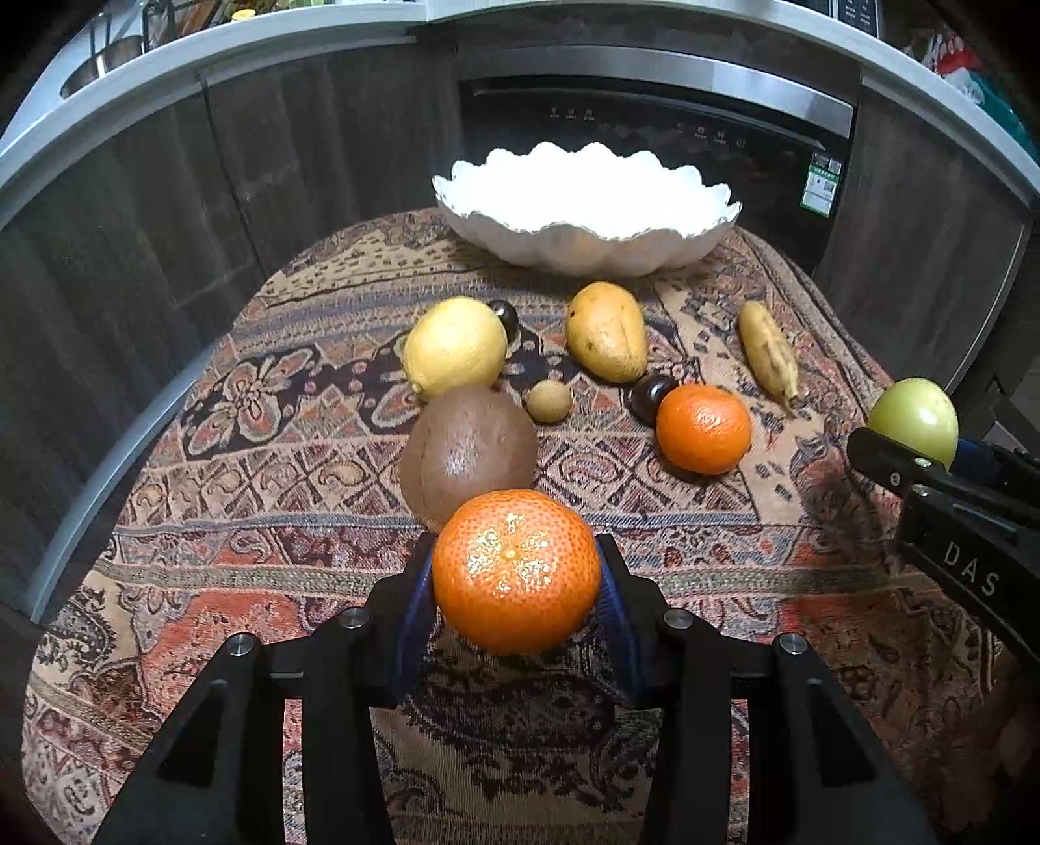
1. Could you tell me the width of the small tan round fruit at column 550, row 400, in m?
0.024m
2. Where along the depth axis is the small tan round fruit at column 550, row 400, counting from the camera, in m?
0.202m
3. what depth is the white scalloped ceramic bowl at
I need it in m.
0.389m
